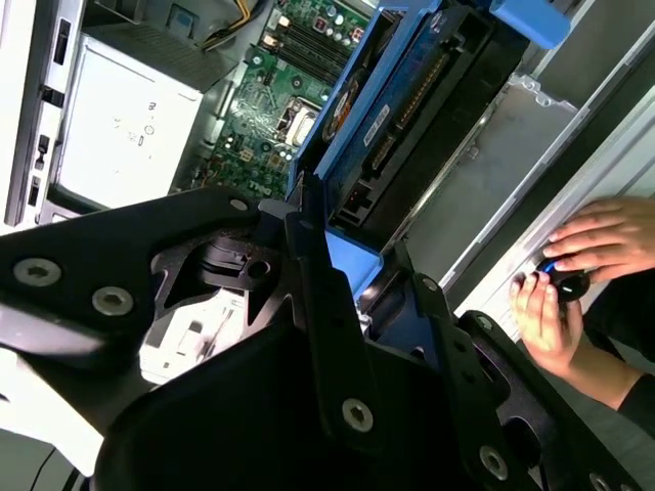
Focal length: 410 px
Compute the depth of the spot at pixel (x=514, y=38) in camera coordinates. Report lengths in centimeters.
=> Around 10.8 centimeters.
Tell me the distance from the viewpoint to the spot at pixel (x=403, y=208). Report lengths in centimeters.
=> Around 13.1 centimeters.
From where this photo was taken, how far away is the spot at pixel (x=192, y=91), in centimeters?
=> Around 27.1 centimeters.
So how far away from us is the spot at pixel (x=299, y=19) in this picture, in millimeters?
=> Around 372 millimeters.
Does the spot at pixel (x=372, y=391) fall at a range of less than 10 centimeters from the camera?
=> Yes.
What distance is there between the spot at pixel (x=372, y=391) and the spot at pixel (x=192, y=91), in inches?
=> Around 10.2 inches.
